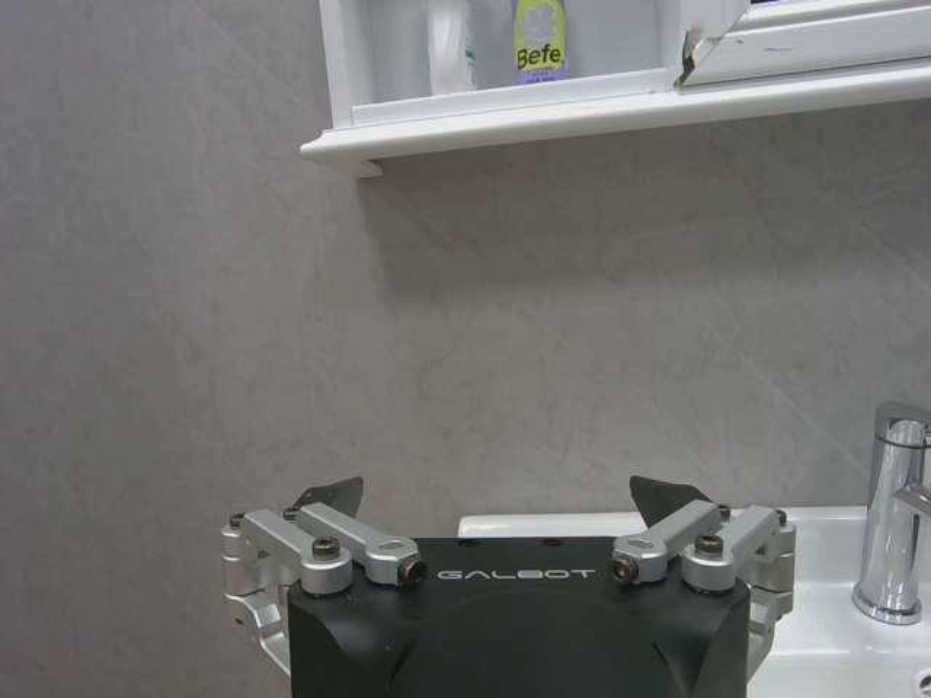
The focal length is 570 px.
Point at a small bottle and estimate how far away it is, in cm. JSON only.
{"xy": [541, 57], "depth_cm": 46.7}
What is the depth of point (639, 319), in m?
0.561
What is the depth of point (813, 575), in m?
0.548
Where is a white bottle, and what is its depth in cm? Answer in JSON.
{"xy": [451, 47], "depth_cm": 47.3}
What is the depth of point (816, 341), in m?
0.541
